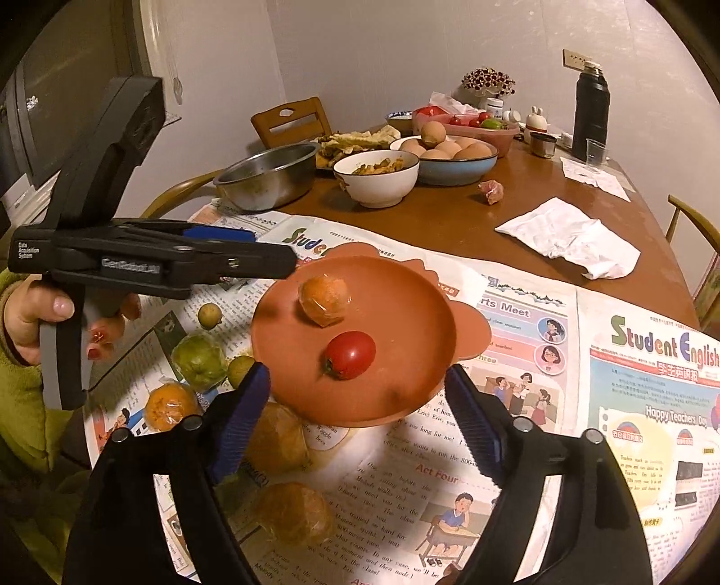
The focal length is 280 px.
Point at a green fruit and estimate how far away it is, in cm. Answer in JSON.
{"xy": [198, 356], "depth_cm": 17.0}
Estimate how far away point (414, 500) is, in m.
0.118
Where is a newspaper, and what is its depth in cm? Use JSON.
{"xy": [391, 482], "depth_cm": 12.9}
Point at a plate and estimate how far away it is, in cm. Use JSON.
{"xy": [421, 332], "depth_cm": 19.1}
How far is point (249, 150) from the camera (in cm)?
112.8
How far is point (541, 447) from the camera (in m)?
0.056
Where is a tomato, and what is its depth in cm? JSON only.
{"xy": [348, 354], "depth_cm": 16.5}
